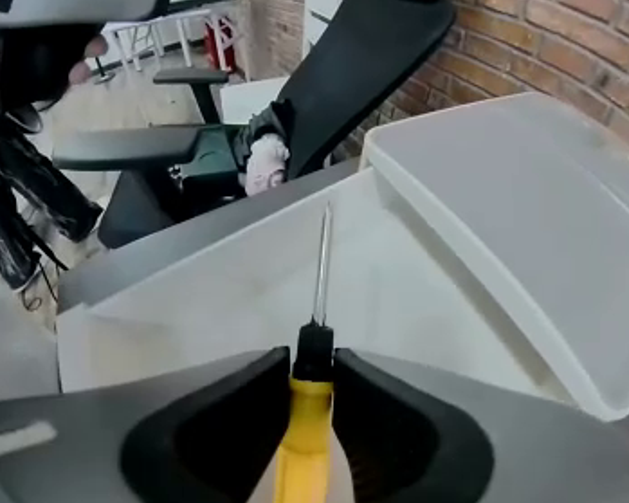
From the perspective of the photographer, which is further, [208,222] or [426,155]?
[208,222]

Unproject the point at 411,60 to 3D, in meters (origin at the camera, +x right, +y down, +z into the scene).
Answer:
(0.150, -0.286, 0.340)

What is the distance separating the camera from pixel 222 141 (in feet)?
2.40

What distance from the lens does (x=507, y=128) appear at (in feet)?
0.55

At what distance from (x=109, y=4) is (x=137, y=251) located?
18.5 cm

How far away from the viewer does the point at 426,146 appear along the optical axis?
15.0 cm

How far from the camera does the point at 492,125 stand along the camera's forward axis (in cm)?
17.1

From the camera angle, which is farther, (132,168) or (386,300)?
(132,168)

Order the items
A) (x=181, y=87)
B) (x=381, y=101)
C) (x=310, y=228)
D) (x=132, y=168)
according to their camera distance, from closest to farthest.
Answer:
(x=310, y=228) < (x=132, y=168) < (x=381, y=101) < (x=181, y=87)

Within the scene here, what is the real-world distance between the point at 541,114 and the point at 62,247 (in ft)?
5.79

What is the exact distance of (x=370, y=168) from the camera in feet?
0.52

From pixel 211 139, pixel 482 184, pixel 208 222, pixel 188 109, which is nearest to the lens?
pixel 482 184

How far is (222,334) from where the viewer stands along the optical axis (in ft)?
0.52

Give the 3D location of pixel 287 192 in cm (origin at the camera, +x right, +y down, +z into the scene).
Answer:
(-2.5, -5.5, 24.8)

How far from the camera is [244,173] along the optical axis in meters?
0.69

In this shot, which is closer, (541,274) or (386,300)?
(541,274)

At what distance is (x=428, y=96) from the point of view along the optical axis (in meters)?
0.67

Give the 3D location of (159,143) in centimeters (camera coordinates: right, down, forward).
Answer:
(-23.2, -15.6, 35.2)

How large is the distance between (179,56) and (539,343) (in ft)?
11.95

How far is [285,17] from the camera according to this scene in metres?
1.06

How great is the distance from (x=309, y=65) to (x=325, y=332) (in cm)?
76.9

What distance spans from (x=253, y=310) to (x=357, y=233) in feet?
0.29

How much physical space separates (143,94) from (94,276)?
2700 millimetres
